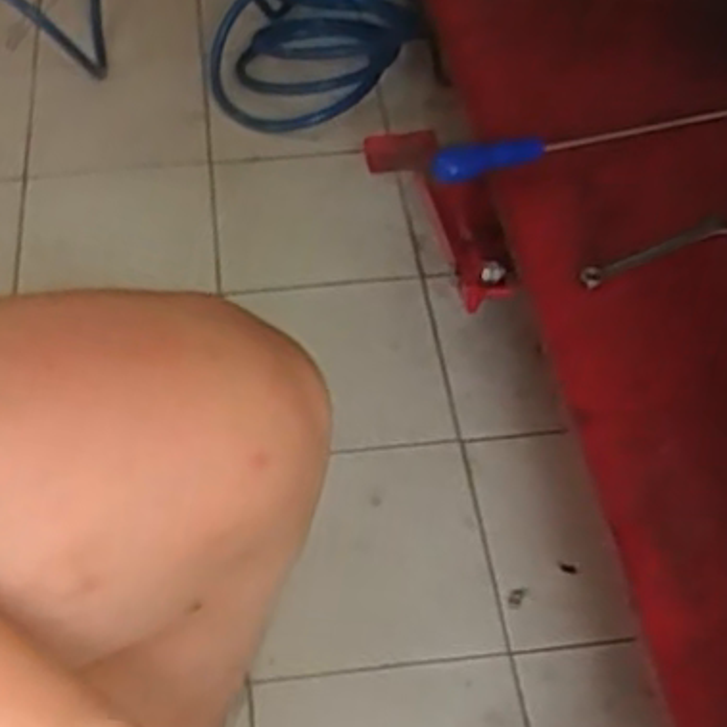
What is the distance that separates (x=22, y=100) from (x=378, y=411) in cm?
59.8

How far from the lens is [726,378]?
0.77m

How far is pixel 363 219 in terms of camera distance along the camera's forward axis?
43.78 inches

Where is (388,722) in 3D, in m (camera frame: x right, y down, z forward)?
(0.018, 0.258, 0.792)

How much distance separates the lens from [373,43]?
1.28 m

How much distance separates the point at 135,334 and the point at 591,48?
0.76 metres

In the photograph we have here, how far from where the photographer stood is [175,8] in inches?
50.53

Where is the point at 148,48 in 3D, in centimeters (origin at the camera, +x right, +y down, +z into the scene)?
(-24.6, -36.0, 125.2)

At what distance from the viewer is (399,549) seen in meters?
0.88

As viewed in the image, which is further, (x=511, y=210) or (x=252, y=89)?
(x=252, y=89)

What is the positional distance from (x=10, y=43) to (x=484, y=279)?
0.75 m

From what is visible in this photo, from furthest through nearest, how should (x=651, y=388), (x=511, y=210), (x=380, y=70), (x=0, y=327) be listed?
(x=380, y=70)
(x=511, y=210)
(x=651, y=388)
(x=0, y=327)

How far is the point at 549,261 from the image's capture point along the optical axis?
0.84m

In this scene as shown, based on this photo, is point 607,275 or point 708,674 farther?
point 607,275

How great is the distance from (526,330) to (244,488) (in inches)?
25.85

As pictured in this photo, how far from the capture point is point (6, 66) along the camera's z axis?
1269 mm

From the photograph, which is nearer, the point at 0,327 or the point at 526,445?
the point at 0,327

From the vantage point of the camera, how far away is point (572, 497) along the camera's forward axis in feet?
2.95

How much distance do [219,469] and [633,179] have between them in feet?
2.04

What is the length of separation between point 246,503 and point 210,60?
100.3cm

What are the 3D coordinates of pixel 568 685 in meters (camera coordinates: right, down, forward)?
(0.150, 0.237, 0.813)

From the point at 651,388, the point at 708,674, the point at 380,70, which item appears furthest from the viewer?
the point at 380,70

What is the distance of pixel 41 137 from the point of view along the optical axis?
3.989 feet
